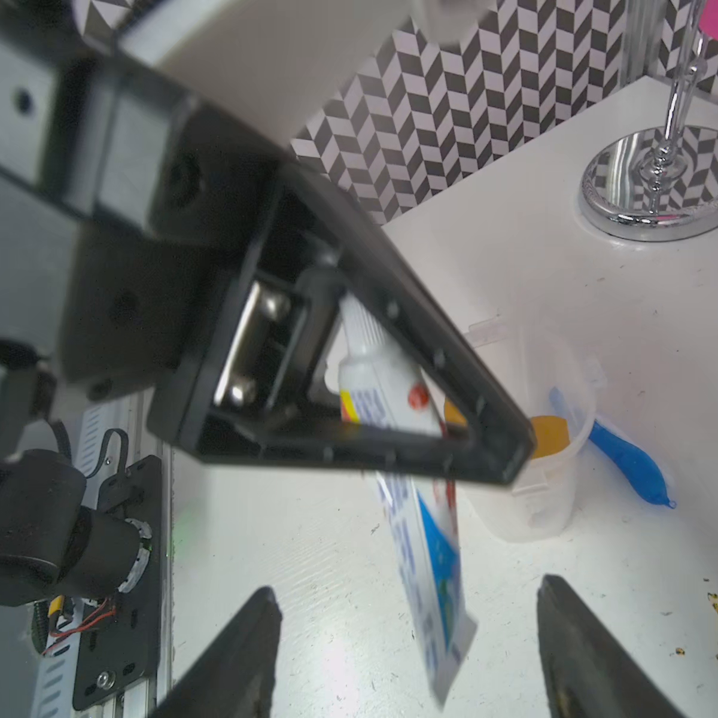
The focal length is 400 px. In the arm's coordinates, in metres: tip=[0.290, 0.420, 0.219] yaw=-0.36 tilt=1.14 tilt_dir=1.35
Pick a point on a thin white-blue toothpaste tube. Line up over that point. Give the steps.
Thin white-blue toothpaste tube: pixel (426, 545)
Spot straight below the gripper: (479, 669)
Gap right in the image ≈ 0.007 m (measured in the arm's xy plane; from this camera angle, the point appears left of the landing spot)
Gap up in the image ≈ 0.015 m
Image right, in the arm's axes = (cos(yaw), sin(yaw)) = (cos(-0.36), sin(-0.36)) = (0.936, -0.352)
Image up, in the arm's axes = (-sin(yaw), cos(yaw)) = (0.352, 0.936)
Move = gap right · image right + gap up · image up = 0.007 · (0.936, -0.352) + 0.015 · (0.352, 0.936) = (0.012, 0.012) m
Target = tip + move = (0.290, 0.420) + (0.012, 0.012) = (0.302, 0.432) m
Distance to move = √(0.012² + 0.012²) = 0.017 m
Lined up before moving (within 0.02 m)? 0.017 < 0.02, so yes
